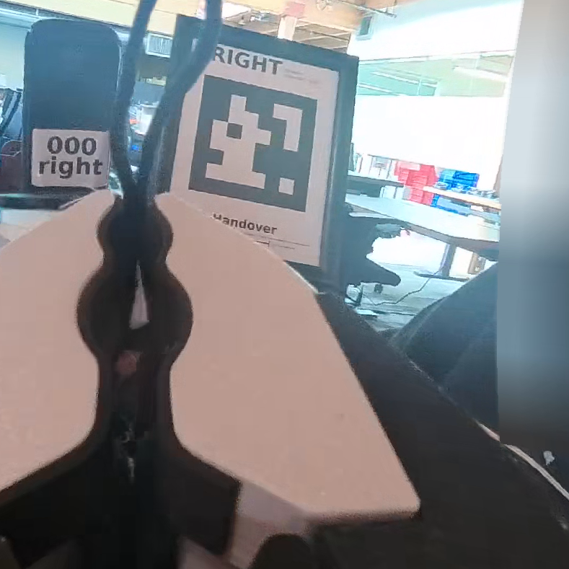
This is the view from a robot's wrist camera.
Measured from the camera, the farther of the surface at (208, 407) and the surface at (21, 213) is the surface at (21, 213).
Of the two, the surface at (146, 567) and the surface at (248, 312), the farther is the surface at (146, 567).
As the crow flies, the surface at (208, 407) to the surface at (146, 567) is 0.103 m.
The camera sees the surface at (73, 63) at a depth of 0.250 m.
